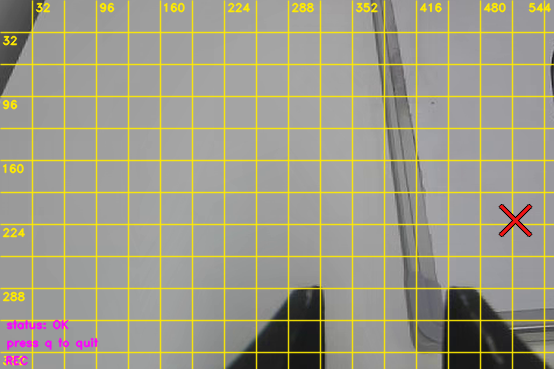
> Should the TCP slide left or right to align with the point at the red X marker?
right
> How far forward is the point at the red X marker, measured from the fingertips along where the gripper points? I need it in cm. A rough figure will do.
26
